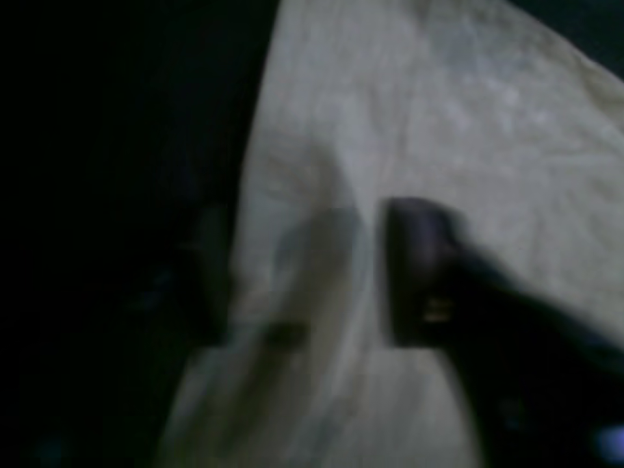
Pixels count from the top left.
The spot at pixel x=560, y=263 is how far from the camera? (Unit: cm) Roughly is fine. 14
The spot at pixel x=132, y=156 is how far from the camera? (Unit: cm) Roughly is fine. 11
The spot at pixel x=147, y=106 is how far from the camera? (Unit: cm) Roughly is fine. 11
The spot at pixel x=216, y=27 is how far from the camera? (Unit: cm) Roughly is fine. 11
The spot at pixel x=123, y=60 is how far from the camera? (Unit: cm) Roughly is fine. 11
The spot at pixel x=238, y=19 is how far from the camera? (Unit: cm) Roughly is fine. 11
